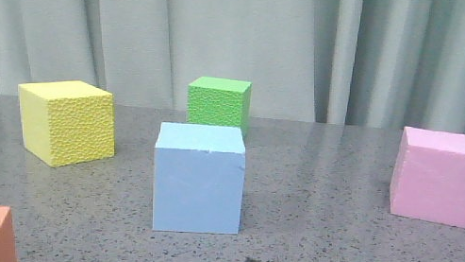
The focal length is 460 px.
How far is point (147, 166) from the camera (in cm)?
42.7
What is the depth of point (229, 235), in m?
0.319
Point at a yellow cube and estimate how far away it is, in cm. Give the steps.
Position in the image: (66, 115)
Opposite edges: (22, 125), (113, 120)
Span in pixels = √((113 − 22)² + (125 − 120)²) = 91 px
True span ≈ 8.2 cm
Depth = focal length × true span ÷ span in pixels = 460 × 8.2 ÷ 91 = 41.5 cm
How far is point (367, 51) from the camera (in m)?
0.629
